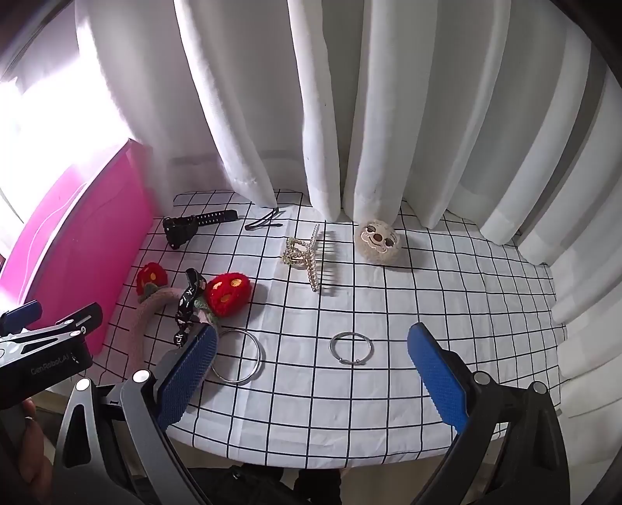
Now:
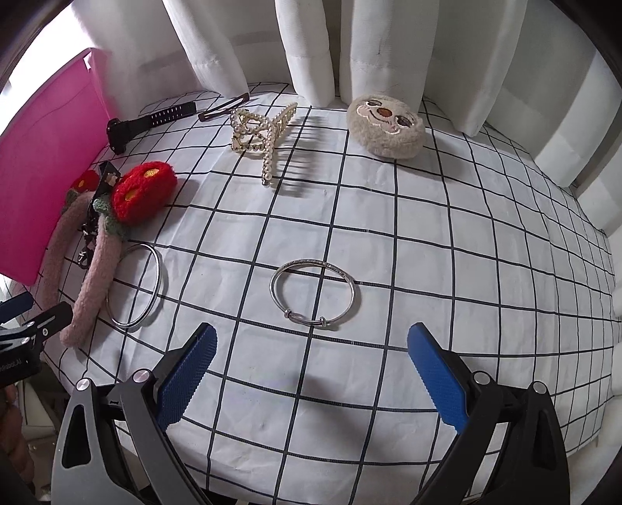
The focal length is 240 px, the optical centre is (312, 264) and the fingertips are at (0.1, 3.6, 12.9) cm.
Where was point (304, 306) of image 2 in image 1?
[347, 355]
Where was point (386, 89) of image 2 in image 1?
[377, 212]
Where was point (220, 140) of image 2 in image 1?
[270, 252]
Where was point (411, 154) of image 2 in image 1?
[393, 262]
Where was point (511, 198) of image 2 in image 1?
[458, 270]
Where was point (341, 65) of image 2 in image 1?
[346, 190]
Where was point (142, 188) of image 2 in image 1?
[234, 294]
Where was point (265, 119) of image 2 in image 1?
[307, 244]
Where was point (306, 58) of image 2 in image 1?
[326, 192]
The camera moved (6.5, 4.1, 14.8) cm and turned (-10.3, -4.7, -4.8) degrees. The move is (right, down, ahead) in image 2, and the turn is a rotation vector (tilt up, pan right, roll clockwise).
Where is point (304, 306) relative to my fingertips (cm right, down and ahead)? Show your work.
In image 1: (347, 355)
Lens distortion: small
Corrected for the turn = (347, 355) rotated by (10.3, 4.7, 4.8) degrees = (359, 313)
Parallax in x = 359 - 304 = 55 px
Pixels from centre = 359 - 312 = 47 px
Depth = (focal length * move right - pixels from centre * move ahead) / parallax = (240 * 6.5 - 47 * 14.8) / 55 = (1560 - 695.6) / 55 = 864.4 / 55 = 15.7 cm
Right of the camera = (x - centre x) * depth / focal length = (304 - 312) * 15.7 / 240 = -0.5 cm
Down from the camera = (y - centre y) * depth / focal length = (306 - 264) * 15.7 / 240 = 2.7 cm
Offset = (right, down, depth) - fingertips = (-0.5, 2.7, 15.7) - (0.1, 3.6, 12.9) = (-0.6, -0.9, 2.8) cm
If I closed now, would that point be between the fingertips? no
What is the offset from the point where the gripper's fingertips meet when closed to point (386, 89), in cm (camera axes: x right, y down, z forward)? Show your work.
In image 1: (377, 212)
Lens distortion: too large to triangulate
Depth by eye ≈ 18.3 cm
Right of the camera ≈ 7.3 cm
Down from the camera ≈ -17.4 cm
Offset = (right, down, depth) - fingertips = (7.3, -17.4, 18.3) - (0.1, 3.6, 12.9) = (7.2, -21.0, 5.4) cm
If I closed now, would that point be between the fingertips? no
